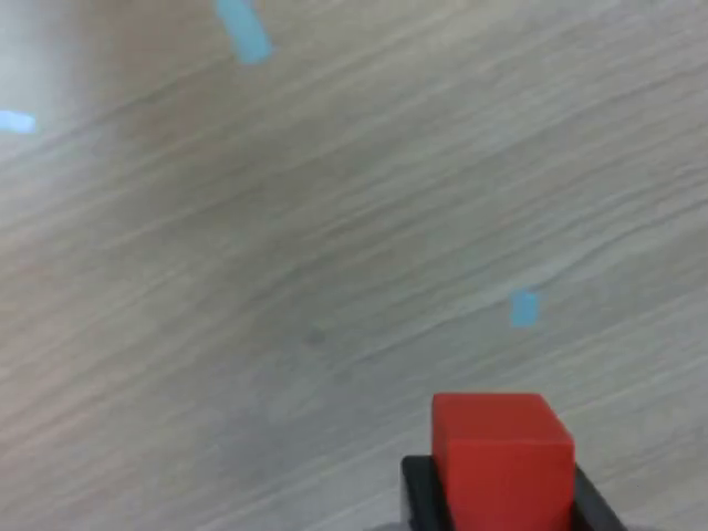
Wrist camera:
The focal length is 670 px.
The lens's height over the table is 26.0 cm.
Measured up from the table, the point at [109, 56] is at 0.0 cm.
